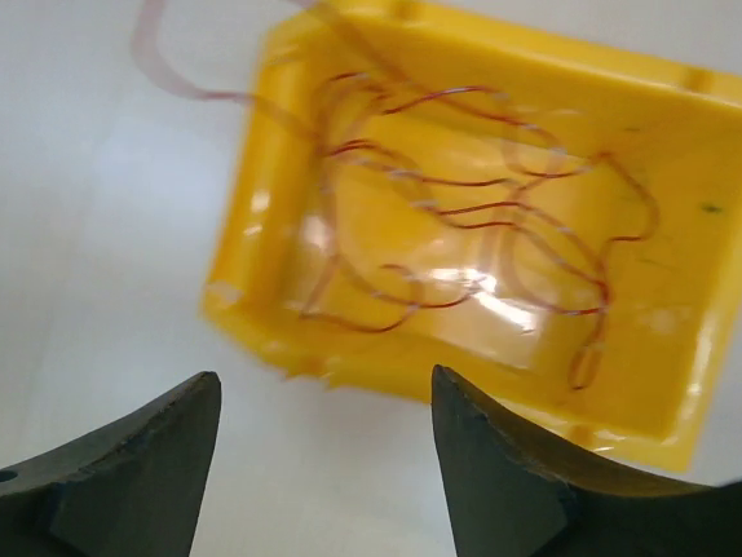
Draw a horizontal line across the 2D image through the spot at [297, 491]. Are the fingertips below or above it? above
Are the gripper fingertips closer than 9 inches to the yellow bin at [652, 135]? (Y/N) Y
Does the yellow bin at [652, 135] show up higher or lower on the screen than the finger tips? higher
